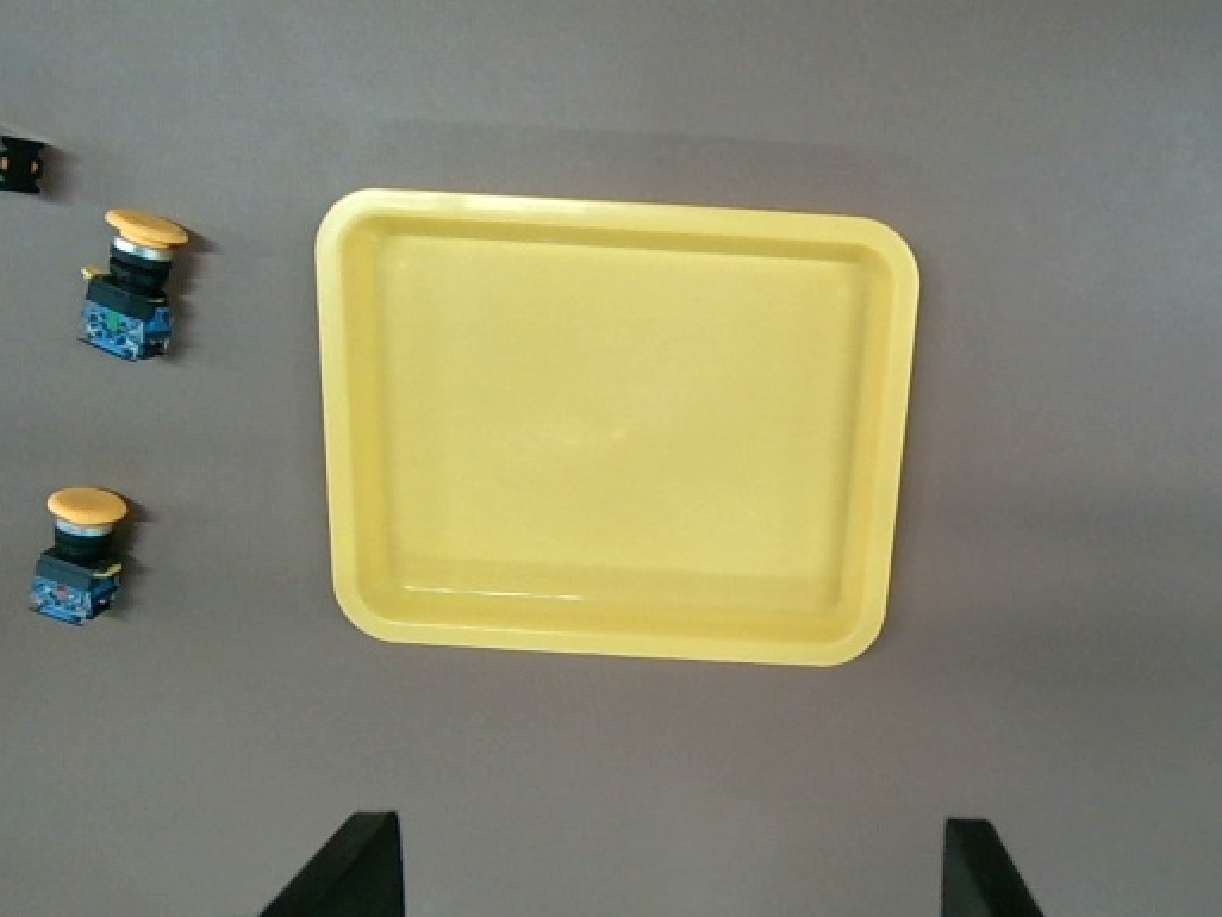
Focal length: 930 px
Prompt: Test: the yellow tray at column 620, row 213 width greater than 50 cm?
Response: No.

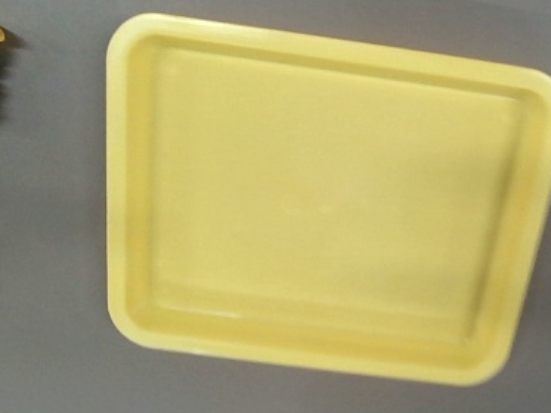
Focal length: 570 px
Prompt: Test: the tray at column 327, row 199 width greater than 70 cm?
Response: No.

